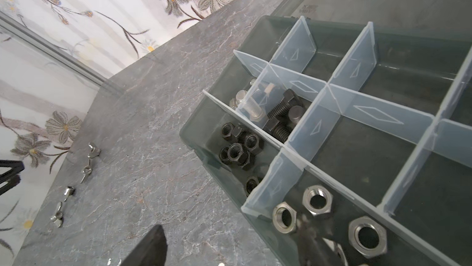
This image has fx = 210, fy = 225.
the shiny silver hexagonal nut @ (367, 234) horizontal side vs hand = right
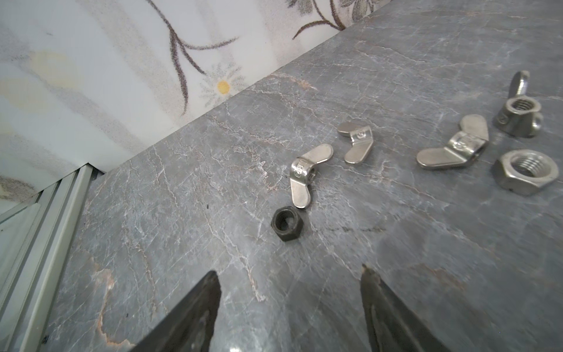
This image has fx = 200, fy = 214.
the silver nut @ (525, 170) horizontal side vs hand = right
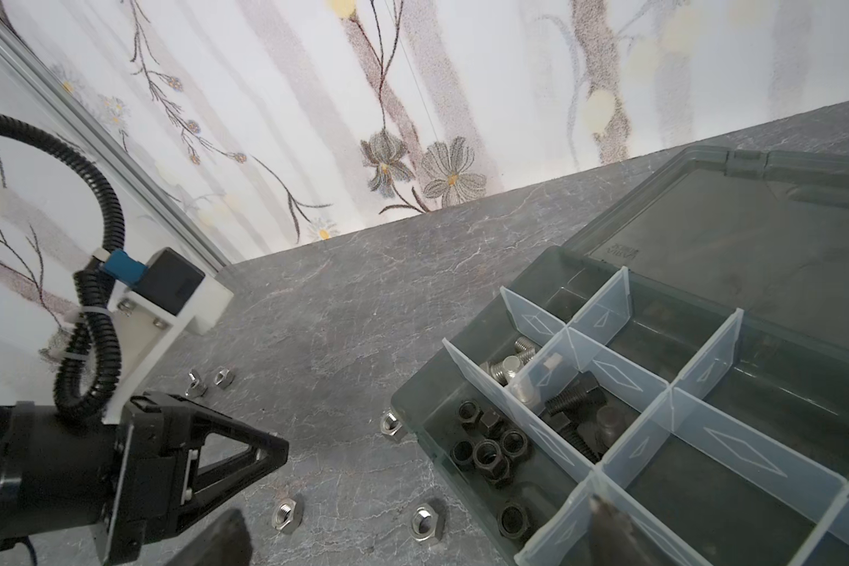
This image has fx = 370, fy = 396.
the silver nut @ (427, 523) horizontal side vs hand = right
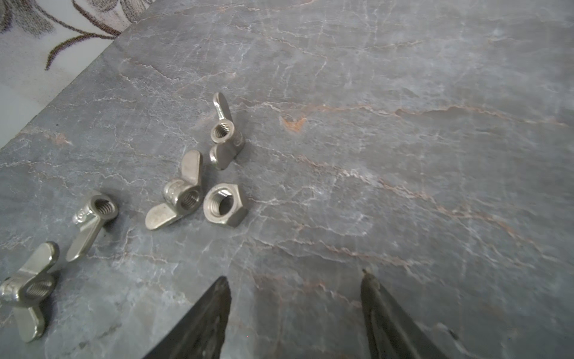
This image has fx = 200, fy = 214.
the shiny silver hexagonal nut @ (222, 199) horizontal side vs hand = left
